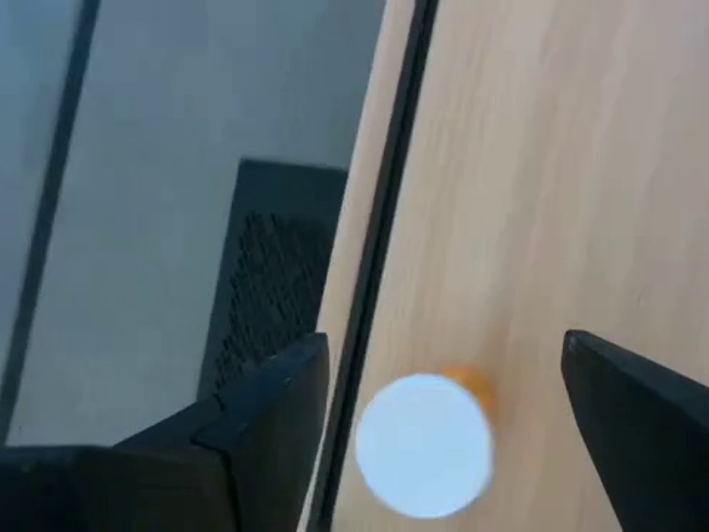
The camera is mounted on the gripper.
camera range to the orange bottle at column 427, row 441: 154 mm
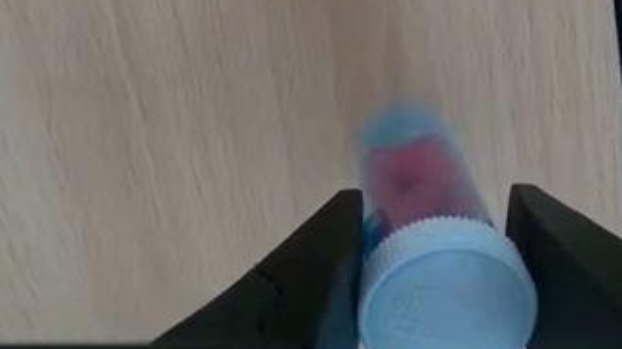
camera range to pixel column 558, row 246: 81 mm
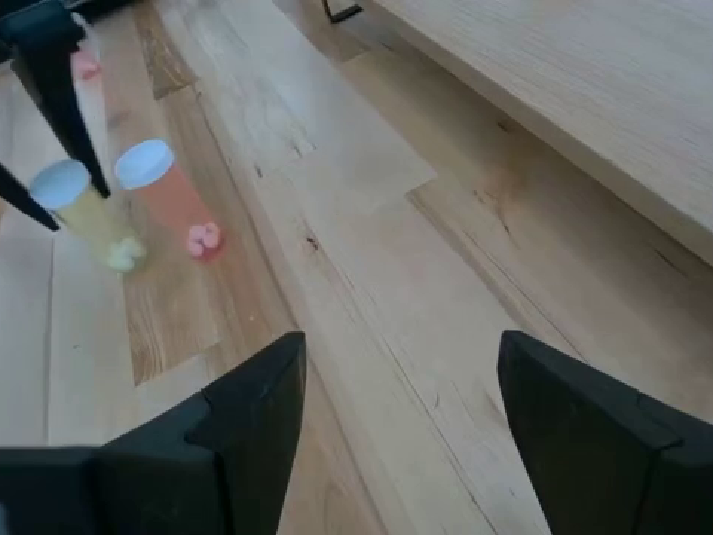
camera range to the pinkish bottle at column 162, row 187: 227 mm
